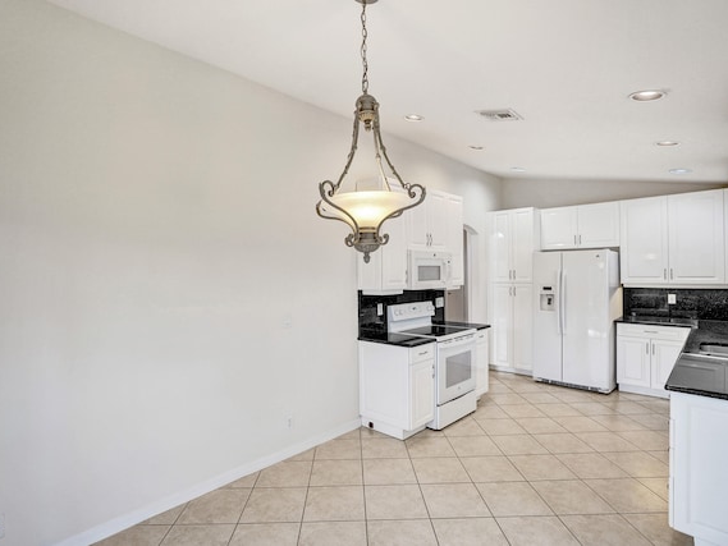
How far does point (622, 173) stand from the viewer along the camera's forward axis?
528 cm

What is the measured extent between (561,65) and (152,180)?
2563 millimetres

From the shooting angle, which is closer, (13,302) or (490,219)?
(13,302)

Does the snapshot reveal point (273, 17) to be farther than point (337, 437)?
No

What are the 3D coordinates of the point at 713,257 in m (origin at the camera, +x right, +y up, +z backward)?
(3.72, 0.16, -4.78)

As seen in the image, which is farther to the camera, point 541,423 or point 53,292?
point 541,423

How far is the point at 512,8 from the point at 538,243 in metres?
4.22

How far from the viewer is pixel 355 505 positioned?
110 inches

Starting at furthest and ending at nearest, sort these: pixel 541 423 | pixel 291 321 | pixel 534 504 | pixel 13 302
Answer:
pixel 541 423, pixel 291 321, pixel 534 504, pixel 13 302

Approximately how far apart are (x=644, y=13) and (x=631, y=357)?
4092 mm

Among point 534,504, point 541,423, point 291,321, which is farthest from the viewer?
point 541,423

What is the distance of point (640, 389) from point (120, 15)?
19.4ft

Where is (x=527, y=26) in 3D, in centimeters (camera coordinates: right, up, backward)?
(83, 126, -227)

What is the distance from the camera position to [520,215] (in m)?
5.89

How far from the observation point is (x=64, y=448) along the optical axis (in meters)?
2.28

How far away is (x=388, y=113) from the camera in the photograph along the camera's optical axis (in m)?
3.74

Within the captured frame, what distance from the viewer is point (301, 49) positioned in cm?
265

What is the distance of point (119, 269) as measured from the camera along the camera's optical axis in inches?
98.2

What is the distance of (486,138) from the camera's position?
436 cm

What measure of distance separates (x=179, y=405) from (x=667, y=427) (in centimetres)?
416

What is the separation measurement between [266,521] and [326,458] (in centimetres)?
89

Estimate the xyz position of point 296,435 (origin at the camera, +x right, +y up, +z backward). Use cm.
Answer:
(-55, -131, -352)

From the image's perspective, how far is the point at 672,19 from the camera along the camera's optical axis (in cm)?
211
